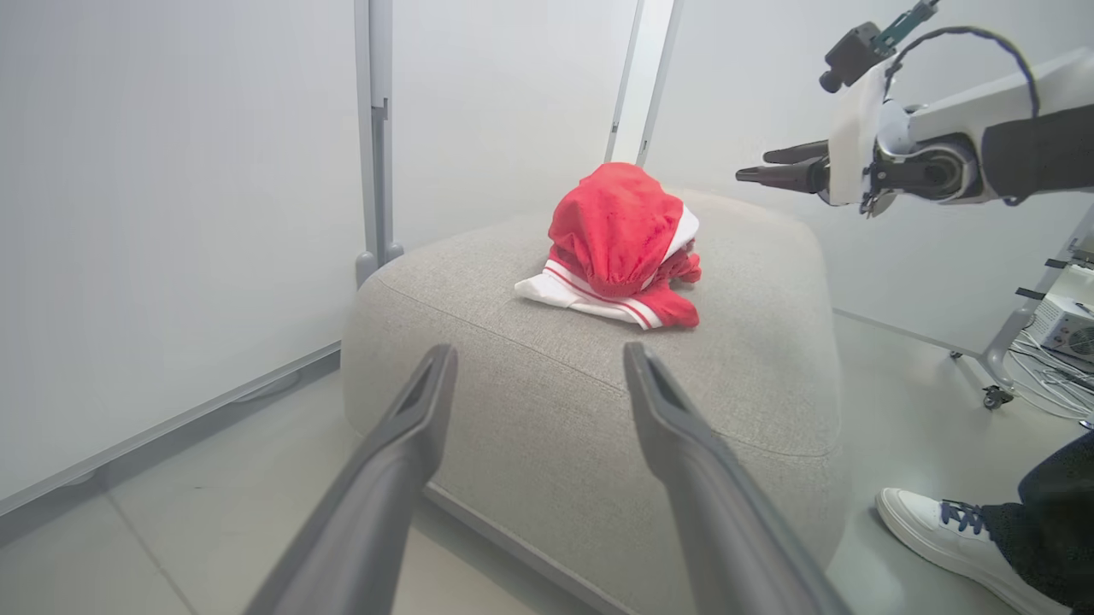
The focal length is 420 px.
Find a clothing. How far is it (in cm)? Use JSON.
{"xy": [615, 231], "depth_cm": 40.3}
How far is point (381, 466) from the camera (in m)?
0.067
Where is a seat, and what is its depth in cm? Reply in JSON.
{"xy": [548, 428], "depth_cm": 37.4}
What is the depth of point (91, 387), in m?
0.478
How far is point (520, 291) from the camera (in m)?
0.426
